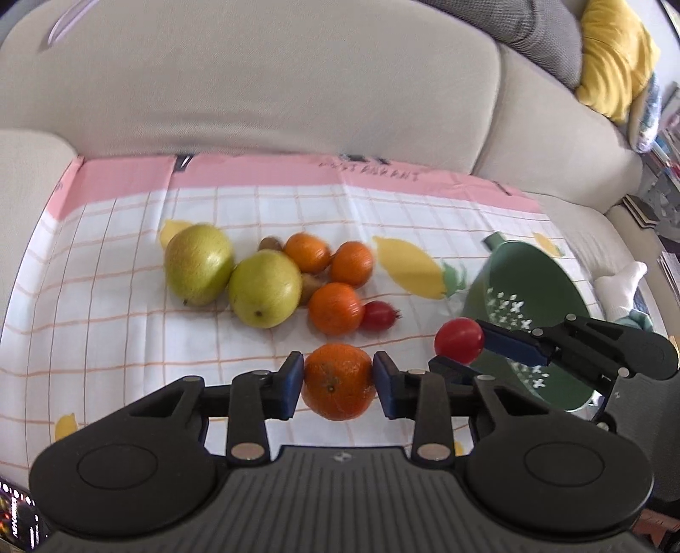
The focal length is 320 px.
Between the checked cloth at (128, 332) and the red tomato at (459, 340), the one more in the foreground is the red tomato.
The distance between the camera and the backrest at (255, 85) comes out to 39 centimetres.
The segment joining point (522, 317) and point (355, 15) has a length of 51 centimetres.
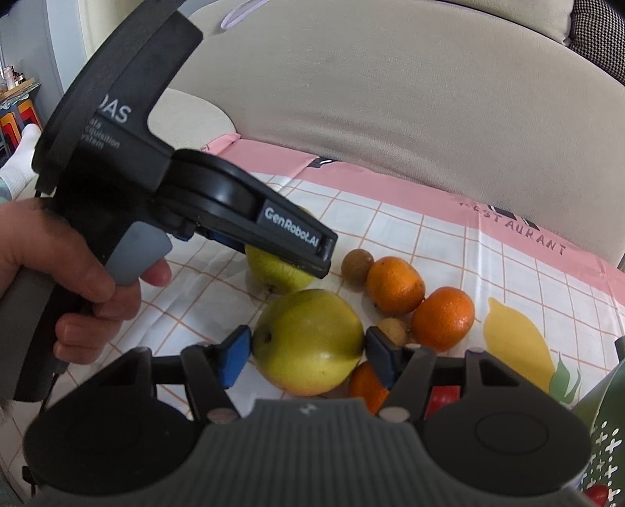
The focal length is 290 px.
Between the kiwi at (356, 264) and point (141, 425), the one more in the foreground is point (141, 425).
The distance between the camera and point (413, 340) comes out to 19 centimetres.
The segment joining point (397, 249) and the kiwi at (356, 264) has a length of 6 centimetres.
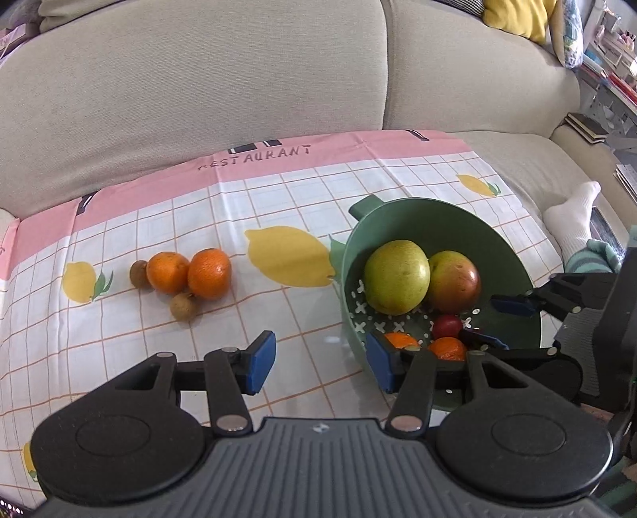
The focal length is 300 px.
Between the green colander bowl at (493, 235) and the lemon-print checked cloth at (223, 207), the one more in the foreground is the green colander bowl.
The distance between the camera and the white sock at (573, 215) comes out to 41 centimetres.
The segment joining the green colander bowl at (493, 235) and the lemon-print checked cloth at (223, 207) has a length of 31 centimetres.
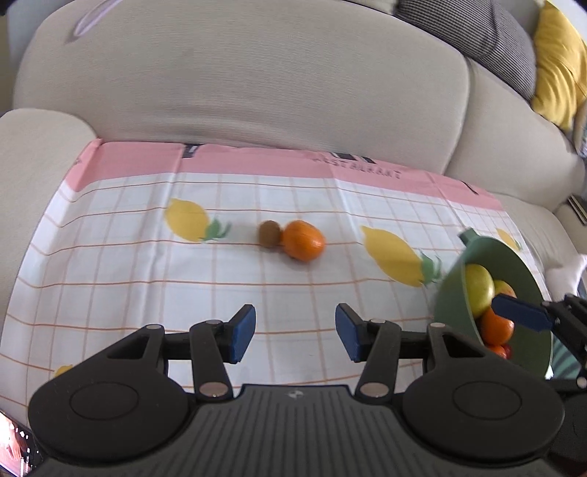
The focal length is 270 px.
Between the checked cloth at (128, 264) and point (430, 49), the one more in the foreground is the checked cloth at (128, 264).
The distance between the camera and the green bowl at (455, 300) comes out to 23 centimetres.
The segment joining the green bowl at (455, 300) and the brown kiwi at (269, 233) has a length of 20 centimetres.
